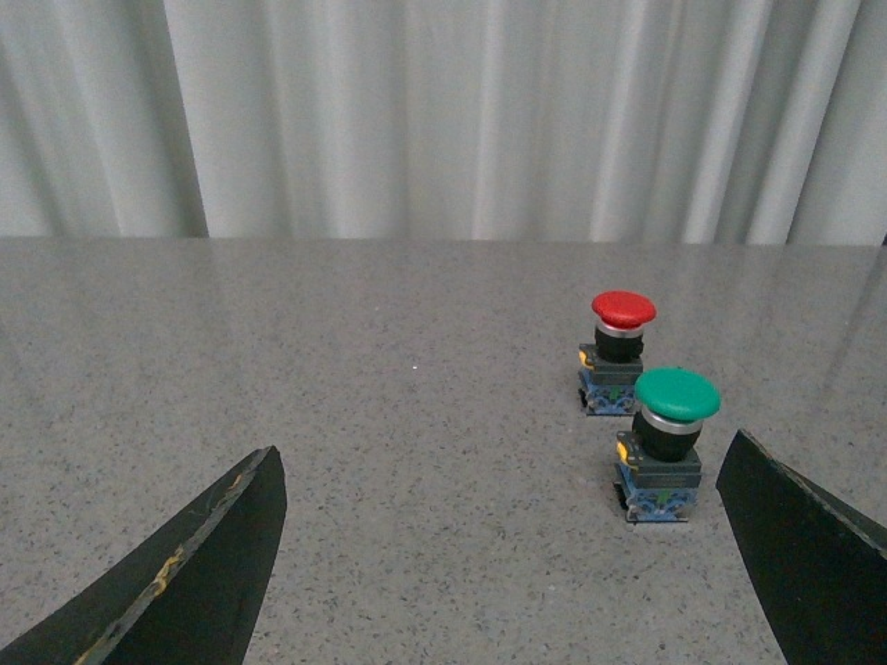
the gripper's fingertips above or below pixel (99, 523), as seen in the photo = above
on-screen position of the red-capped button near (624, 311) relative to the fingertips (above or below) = above
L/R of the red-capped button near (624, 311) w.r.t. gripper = right
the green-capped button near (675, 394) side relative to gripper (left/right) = right
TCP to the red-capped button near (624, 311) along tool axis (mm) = 221
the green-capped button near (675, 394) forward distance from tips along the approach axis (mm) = 134
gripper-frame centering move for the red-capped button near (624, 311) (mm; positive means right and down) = [101, 82]
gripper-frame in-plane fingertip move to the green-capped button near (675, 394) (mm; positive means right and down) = [101, 82]
